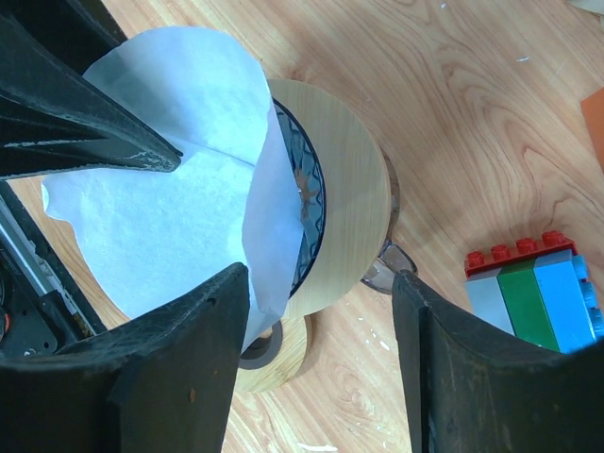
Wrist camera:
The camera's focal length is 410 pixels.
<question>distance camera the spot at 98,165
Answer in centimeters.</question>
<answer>15.7 centimeters.</answer>
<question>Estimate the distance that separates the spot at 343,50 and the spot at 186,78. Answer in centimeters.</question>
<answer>18.0 centimeters.</answer>
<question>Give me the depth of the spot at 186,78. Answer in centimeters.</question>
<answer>14.4 centimeters.</answer>
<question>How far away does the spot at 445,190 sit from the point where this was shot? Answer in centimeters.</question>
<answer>27.4 centimeters.</answer>
